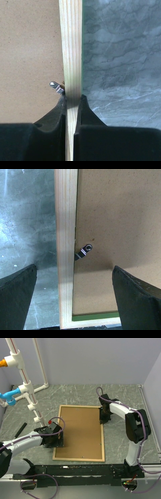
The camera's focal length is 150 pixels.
fingers to the small metal turn clip at <56, 85> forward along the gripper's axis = 0.5 inches
side offset from the jaws to the small metal turn clip at <56, 85> = 0.8 inches to the left
